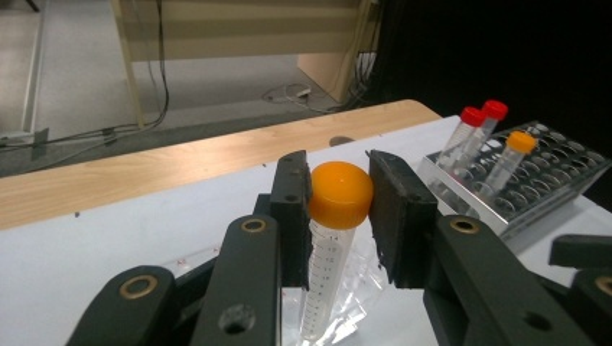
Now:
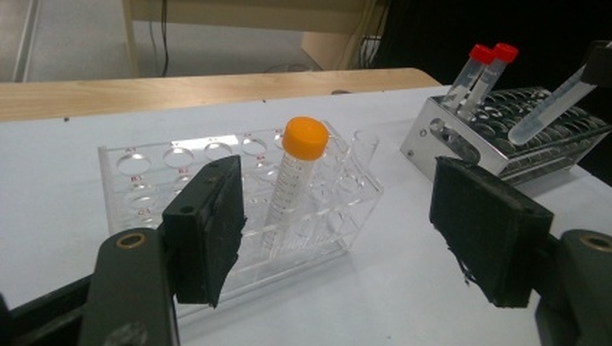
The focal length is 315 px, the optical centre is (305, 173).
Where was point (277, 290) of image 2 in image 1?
out of view
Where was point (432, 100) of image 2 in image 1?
[427, 159]
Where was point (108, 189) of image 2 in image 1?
hidden
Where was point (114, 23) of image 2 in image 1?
[114, 61]
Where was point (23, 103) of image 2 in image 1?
[36, 195]
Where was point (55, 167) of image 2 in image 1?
[70, 272]
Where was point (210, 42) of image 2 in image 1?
[207, 70]
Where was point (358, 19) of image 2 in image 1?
[351, 37]
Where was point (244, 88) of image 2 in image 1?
[244, 148]
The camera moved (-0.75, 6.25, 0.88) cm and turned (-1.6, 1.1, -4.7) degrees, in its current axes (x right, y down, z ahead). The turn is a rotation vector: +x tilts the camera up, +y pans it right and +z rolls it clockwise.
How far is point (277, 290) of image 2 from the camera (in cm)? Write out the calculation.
In image 1: out of view, so can't triangulate
Estimated depth ≈ 21.5 cm
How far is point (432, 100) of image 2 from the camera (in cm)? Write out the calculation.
In image 1: (427, 159)
Lens distortion: small
With the camera's turn undone = (427, 159) rotated by (1.6, -1.1, 4.7) degrees = (421, 160)
Shift in y = 160 − 100 = 60 px
Pixels from centre = 160 − 173 = -13 px
Depth = (focal length × move down − pixels from centre × move ahead) / shift = (315 × 6.25 − (-13) × 0.88) / 60 = (1968.75 − (-11.44)) / 60 = 1980.19 / 60 = 33.0 cm
